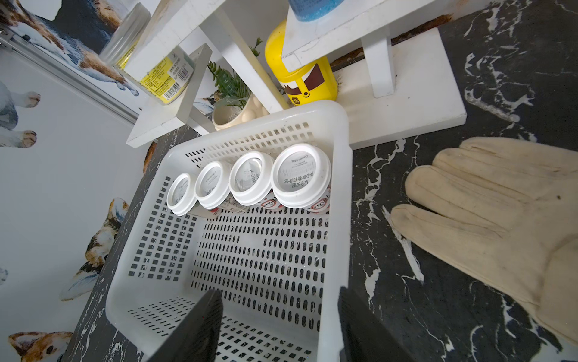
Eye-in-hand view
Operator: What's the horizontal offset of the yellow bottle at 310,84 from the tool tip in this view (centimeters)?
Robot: For the yellow bottle at 310,84: 4.0 cm to the right.
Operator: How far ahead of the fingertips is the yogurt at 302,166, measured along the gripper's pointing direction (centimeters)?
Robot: 15.6 cm or so.
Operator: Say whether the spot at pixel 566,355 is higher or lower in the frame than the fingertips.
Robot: In the frame, the spot at pixel 566,355 appears lower than the fingertips.
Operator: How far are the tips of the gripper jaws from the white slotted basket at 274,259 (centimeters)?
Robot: About 20.2 cm straight-line.
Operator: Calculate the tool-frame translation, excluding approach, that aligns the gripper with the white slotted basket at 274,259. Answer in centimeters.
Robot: The sideways and vertical offset from the gripper's axis to the white slotted basket at 274,259 is 1.0 cm to the left and 13.3 cm down.
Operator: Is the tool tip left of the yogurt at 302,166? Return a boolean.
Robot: True
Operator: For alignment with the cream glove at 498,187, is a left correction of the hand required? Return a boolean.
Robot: False
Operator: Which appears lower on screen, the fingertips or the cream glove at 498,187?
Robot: The fingertips are lower in the camera image.
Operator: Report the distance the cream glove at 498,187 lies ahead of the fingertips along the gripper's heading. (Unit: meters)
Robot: Roughly 0.107 m ahead of the tips.
